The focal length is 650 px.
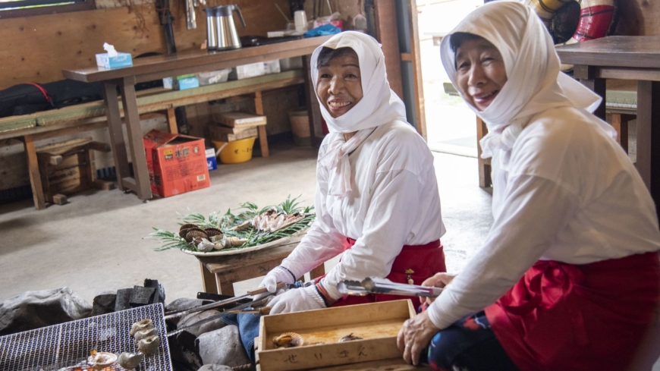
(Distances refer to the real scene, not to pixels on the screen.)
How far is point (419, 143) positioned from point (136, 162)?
3.75 m

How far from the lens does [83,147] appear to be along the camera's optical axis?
5.70m

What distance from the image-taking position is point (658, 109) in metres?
3.00

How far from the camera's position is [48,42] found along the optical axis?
5.91 m

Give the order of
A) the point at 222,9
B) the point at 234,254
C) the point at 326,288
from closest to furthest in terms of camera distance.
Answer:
the point at 326,288 → the point at 234,254 → the point at 222,9

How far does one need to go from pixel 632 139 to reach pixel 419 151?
3087 mm

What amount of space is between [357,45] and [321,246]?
2.36ft

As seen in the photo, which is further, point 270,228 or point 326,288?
point 270,228

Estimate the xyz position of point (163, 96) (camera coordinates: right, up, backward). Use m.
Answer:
(-1.50, 0.80, -5.86)

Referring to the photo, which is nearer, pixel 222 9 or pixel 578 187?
pixel 578 187

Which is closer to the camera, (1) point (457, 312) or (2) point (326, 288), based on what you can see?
(1) point (457, 312)

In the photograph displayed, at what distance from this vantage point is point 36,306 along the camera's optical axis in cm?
268

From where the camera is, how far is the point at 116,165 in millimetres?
5723

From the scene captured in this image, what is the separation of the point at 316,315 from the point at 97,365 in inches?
28.7

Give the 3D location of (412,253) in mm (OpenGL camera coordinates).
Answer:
(257, -210, -2033)

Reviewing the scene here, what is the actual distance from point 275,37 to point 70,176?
2244 millimetres

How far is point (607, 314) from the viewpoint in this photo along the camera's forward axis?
1464mm

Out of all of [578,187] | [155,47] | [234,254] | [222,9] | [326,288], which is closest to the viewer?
[578,187]

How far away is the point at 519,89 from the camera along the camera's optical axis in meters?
1.57

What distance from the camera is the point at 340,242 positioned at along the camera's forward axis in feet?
7.72

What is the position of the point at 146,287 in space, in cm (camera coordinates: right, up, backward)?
(-76, -42, -268)

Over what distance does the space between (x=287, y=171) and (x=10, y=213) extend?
2.33 metres

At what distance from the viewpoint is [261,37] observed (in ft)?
20.4
